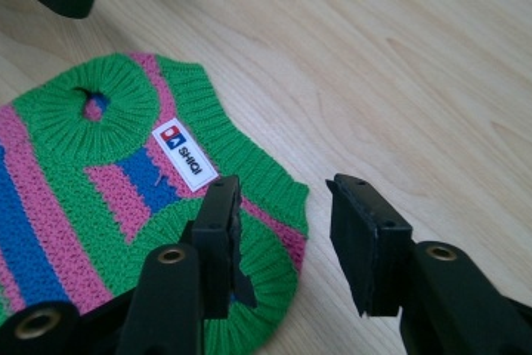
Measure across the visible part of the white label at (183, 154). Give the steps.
Actual span ≈ 1.5 cm
Opposite edges: (171, 163), (197, 145)
Apparent span = sqrt((197 - 171)^2 + (163 - 145)^2) = 32 px
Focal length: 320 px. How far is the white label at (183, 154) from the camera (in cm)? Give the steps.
Depth = focal length * actual span / apparent span = 320 * 1.5 / 32 = 15.0 cm
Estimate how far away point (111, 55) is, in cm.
17.9
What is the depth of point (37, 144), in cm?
15.5
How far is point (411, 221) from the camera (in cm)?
14.7
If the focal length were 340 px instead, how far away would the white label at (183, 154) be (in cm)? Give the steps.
Depth = focal length * actual span / apparent span = 340 * 1.5 / 32 = 15.9 cm
